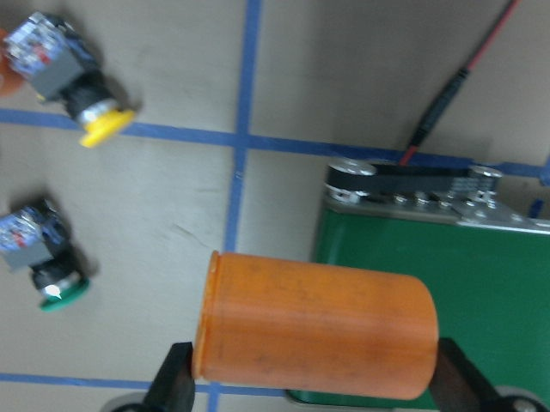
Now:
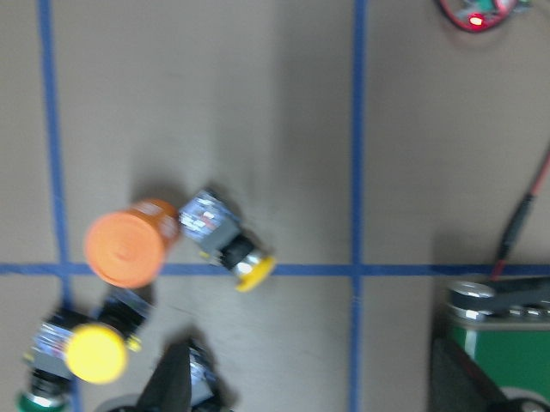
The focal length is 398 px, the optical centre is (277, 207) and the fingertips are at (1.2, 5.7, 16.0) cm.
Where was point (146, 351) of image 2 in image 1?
out of view
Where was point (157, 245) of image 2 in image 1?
out of view
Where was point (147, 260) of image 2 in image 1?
out of view
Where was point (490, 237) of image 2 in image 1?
[408, 118]
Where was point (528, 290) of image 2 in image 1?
[421, 175]
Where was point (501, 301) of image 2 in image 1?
[381, 182]
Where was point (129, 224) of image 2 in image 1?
out of view
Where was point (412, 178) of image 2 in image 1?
[319, 30]
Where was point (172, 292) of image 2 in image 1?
[15, 143]
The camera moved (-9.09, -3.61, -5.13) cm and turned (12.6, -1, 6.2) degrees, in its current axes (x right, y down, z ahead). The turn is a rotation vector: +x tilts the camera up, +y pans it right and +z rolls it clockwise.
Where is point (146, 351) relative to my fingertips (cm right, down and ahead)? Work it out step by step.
In image 1: out of view, so can't triangulate
Estimated depth ≈ 34.0 cm
Right of the camera = (x - centre x) × depth / focal length = (146 - 277) × 34.0 / 398 = -11.2 cm
Down from the camera = (y - centre y) × depth / focal length = (351 - 207) × 34.0 / 398 = 12.3 cm
Offset = (right, down, depth) - fingertips = (-11.2, 12.3, 34.0) - (1.2, 5.7, 16.0) = (-12.4, 6.6, 18.0) cm
Would the fingertips close on that exact spot? no
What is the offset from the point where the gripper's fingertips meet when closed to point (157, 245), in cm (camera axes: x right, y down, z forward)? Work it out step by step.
In image 1: out of view, so can't triangulate
Estimated depth ≈ 25.0 cm
Right of the camera = (x - centre x) × depth / focal length = (157 - 277) × 25.0 / 398 = -7.5 cm
Down from the camera = (y - centre y) × depth / focal length = (245 - 207) × 25.0 / 398 = 2.4 cm
Offset = (right, down, depth) - fingertips = (-7.5, 2.4, 25.0) - (1.2, 5.7, 16.0) = (-8.7, -3.3, 9.0) cm
Would the fingertips close on that exact spot? no
